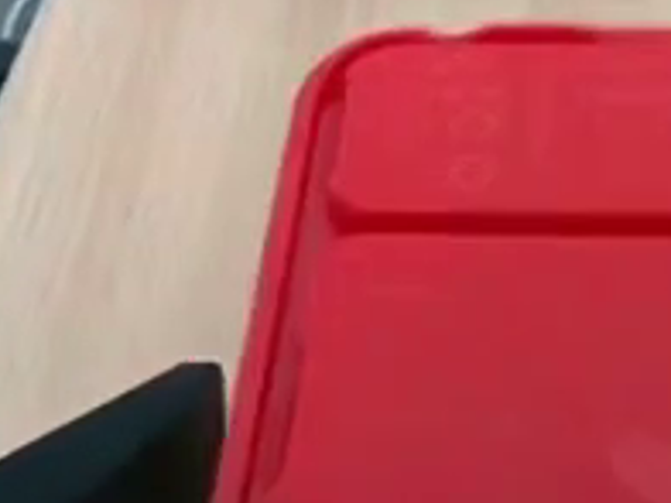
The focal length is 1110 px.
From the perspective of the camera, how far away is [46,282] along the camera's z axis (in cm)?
19.9

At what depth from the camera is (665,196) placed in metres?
0.090

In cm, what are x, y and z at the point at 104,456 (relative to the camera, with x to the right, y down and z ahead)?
(-1.7, 1.5, 8.3)

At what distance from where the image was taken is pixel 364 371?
0.085m

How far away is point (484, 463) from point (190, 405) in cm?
2.7

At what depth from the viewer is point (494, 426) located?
0.265ft

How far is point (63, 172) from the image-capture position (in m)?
0.214

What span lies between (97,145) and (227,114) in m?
0.025

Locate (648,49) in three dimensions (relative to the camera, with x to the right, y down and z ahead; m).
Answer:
(0.029, -0.019, 0.100)

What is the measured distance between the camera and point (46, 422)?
0.182m

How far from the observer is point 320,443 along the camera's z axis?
8.2 cm

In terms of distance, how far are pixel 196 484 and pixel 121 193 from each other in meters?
0.121

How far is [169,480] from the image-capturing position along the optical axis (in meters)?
0.089
